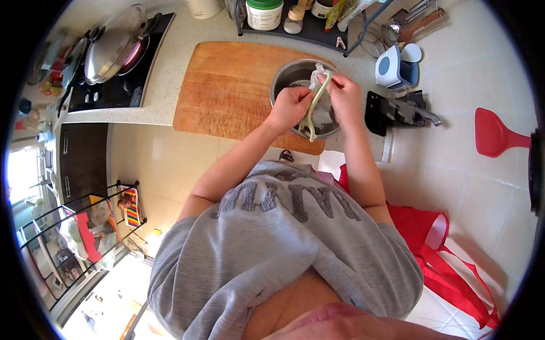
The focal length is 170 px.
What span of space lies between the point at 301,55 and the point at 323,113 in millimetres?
222

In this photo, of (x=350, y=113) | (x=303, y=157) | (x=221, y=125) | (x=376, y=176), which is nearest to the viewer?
(x=350, y=113)

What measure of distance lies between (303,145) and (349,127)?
0.221m

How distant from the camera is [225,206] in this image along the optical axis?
232mm

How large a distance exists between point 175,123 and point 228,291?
0.519 metres

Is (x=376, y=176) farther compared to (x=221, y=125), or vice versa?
(x=221, y=125)

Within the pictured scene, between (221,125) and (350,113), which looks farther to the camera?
(221,125)

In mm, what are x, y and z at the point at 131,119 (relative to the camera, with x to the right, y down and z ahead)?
(-567, -212, 484)

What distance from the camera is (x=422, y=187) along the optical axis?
0.362 metres

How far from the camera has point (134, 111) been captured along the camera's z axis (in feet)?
1.559

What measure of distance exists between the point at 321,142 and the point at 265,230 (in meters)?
0.376

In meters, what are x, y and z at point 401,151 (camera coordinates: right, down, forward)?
(0.427, -0.075, 0.479)

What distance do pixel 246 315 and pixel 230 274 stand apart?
0.047 meters

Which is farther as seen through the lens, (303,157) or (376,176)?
(303,157)

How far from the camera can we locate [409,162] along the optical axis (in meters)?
0.433

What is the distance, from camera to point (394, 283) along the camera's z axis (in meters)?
0.147

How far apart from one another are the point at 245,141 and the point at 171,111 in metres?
0.383

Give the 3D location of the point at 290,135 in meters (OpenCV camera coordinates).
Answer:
(0.043, -0.111, 0.503)

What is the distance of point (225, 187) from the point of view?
12.09 inches

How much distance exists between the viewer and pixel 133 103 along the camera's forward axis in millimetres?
448

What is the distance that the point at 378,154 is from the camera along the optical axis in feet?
1.849

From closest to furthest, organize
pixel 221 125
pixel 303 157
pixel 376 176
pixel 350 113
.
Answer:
pixel 350 113
pixel 376 176
pixel 221 125
pixel 303 157

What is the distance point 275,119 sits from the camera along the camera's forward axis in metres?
0.289
